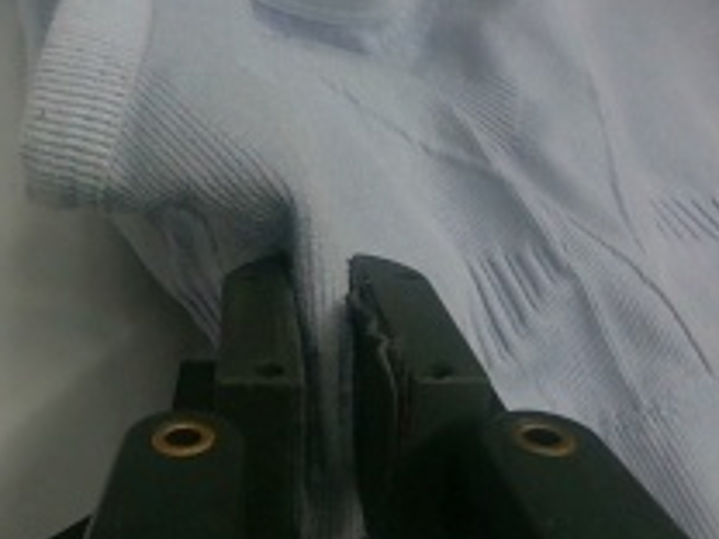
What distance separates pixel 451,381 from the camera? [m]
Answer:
About 0.082 meters
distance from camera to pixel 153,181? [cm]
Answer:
About 11.6 centimeters
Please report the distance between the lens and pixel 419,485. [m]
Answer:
About 0.082 meters
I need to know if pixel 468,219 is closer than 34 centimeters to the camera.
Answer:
Yes
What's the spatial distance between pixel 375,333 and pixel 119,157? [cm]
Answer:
About 5.1 centimeters
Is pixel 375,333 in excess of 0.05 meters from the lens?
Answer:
Yes
